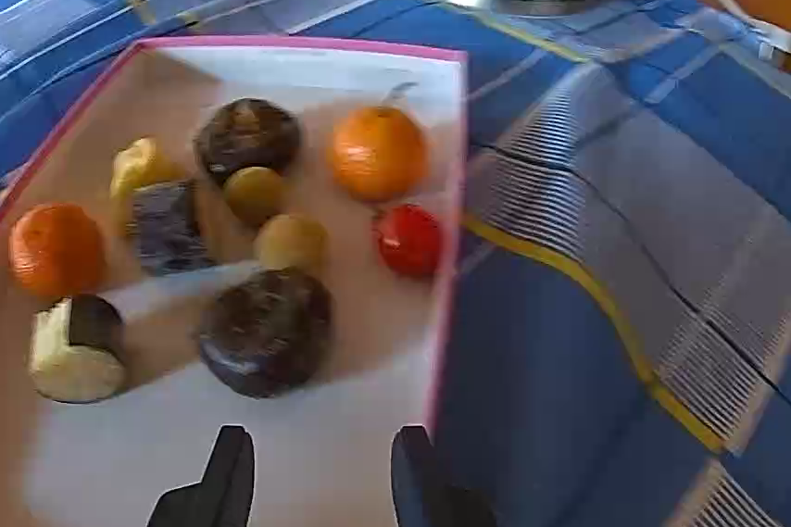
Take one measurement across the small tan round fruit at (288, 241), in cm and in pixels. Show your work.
Physical size ≈ 2.7 cm
Endpoints: (255, 239), (327, 245)
Apparent size = √((327 - 255)² + (245 - 239)²) = 72 px
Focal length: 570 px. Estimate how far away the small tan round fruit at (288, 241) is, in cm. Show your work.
Depth = focal length · physical size / apparent size = 570 · 2.7 / 72 = 21.4 cm
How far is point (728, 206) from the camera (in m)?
0.237
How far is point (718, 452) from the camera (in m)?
0.167
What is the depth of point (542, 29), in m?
0.334
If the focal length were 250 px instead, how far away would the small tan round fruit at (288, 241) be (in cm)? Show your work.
Depth = focal length · physical size / apparent size = 250 · 2.7 / 72 = 9.4 cm
